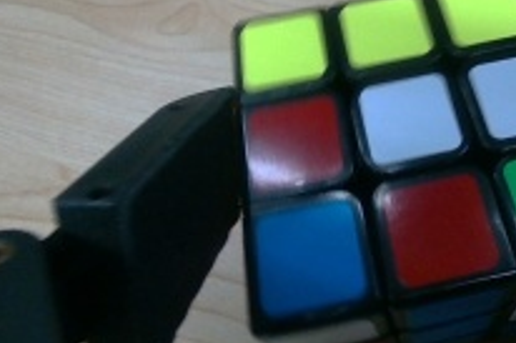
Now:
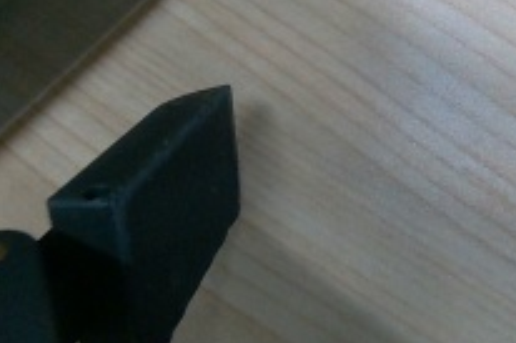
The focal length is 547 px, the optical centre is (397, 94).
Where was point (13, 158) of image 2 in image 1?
out of view
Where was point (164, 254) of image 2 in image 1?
on the gripper
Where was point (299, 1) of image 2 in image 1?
out of view
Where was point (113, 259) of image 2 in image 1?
on the gripper
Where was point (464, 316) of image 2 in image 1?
out of view
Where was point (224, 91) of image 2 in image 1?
on the gripper
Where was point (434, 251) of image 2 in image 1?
out of view
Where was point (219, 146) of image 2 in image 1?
on the gripper
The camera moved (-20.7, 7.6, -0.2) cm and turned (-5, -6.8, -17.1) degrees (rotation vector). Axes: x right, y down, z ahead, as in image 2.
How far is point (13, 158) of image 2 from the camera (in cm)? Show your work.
Match in image 1: out of view, so can't triangulate
Estimated depth ≈ 10.5 cm
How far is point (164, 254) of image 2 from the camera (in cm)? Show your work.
Match in image 1: it moves with the camera, so can't triangulate
Estimated depth ≈ 6.7 cm
